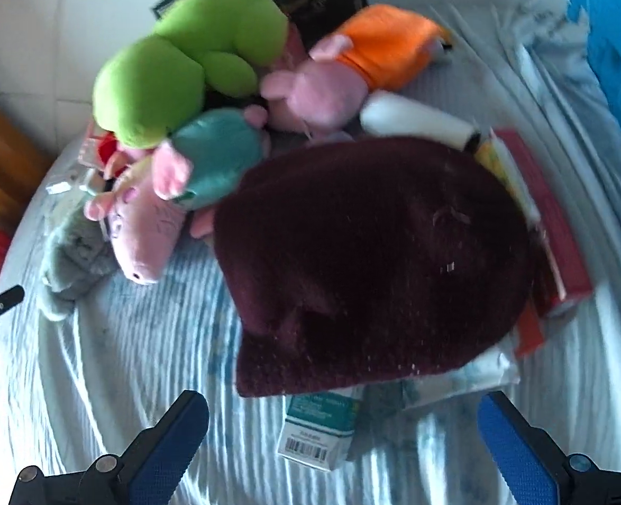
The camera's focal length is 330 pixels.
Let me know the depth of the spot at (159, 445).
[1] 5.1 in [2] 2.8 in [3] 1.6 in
2
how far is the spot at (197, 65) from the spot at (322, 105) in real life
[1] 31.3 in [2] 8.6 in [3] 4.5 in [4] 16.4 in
3
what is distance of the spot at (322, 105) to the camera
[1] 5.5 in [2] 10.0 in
2
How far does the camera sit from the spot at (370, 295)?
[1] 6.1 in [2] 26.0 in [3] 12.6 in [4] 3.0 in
1
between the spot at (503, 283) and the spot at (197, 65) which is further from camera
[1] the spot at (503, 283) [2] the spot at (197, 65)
2
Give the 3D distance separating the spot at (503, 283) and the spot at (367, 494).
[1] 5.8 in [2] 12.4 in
1
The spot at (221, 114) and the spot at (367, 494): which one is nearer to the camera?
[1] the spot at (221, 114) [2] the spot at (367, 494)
2
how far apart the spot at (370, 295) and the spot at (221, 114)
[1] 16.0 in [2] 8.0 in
2
